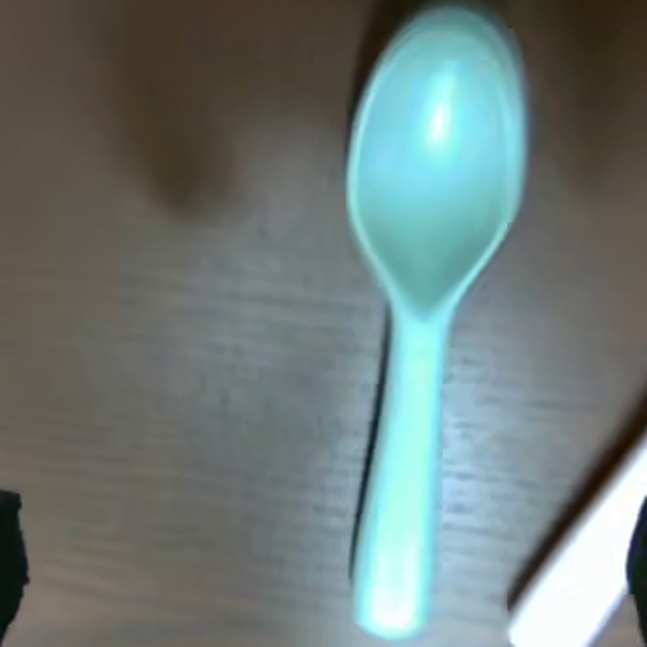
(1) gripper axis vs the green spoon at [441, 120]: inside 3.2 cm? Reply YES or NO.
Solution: NO
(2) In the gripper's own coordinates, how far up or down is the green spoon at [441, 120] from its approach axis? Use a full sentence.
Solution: For the arm to point straight at the green spoon at [441, 120], its up/down shift in the tool frame is 4.9 cm up.
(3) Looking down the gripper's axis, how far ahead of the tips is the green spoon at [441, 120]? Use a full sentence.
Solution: In the pointing direction, the distance still to close between the jaws and the green spoon at [441, 120] is 4.7 cm.
